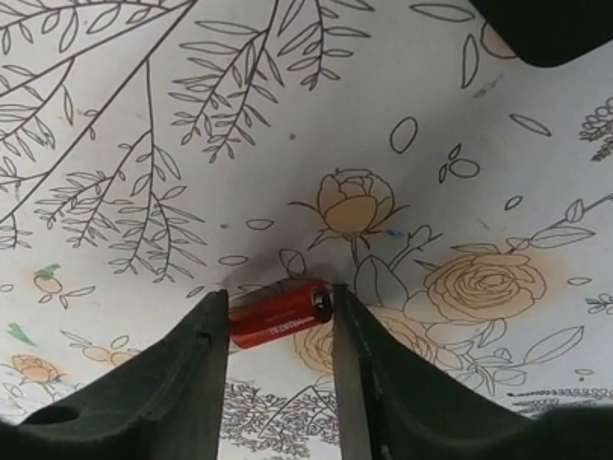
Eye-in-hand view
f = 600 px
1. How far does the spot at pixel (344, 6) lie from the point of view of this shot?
3.6 inches
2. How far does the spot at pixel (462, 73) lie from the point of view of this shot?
3.9 inches
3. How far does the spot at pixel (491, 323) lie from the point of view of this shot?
5.9 inches
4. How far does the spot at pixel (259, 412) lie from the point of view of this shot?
8.0 inches
